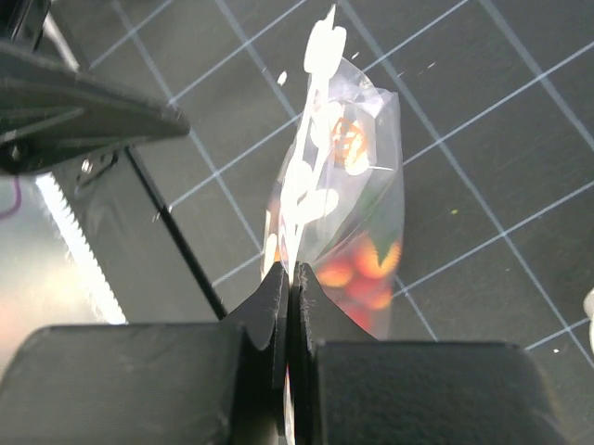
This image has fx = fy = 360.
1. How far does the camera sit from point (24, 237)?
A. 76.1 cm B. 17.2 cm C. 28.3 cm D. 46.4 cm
D
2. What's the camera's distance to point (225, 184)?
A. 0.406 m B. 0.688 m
A
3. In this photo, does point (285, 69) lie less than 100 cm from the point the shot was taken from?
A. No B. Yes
B
